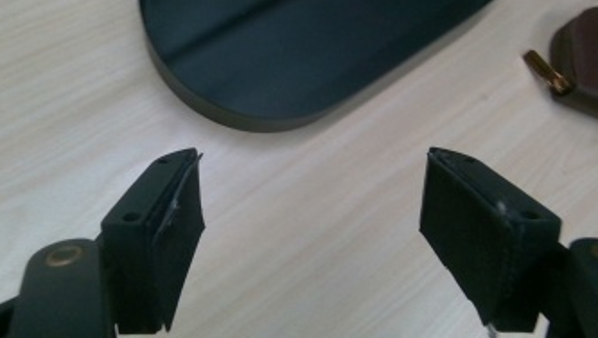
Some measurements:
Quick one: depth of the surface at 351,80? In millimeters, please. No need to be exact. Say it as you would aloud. two hundred sixty-seven millimetres
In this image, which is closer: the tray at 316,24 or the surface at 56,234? the surface at 56,234
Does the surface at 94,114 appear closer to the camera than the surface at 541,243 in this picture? no
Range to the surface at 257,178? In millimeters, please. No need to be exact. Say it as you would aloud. two hundred thirty-six millimetres
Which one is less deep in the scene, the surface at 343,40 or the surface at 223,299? the surface at 223,299
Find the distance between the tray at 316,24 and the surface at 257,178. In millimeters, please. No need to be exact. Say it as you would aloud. one hundred seventeen millimetres
